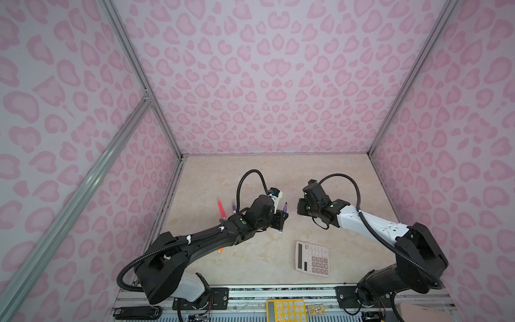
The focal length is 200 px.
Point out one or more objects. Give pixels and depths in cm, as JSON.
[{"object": "small brown circuit board", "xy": [312, 309], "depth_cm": 71.5}, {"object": "yellow calculator", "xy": [287, 309], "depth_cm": 71.5}, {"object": "pink desk calculator", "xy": [311, 258], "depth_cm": 82.3}]
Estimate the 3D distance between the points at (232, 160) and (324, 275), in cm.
76.8
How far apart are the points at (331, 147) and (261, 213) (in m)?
0.783
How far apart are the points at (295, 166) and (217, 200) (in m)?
0.486
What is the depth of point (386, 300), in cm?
74.0
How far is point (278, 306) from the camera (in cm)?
71.6
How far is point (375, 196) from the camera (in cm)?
104.2
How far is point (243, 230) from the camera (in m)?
0.589
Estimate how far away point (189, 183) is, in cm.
111.2
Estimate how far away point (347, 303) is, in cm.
73.4
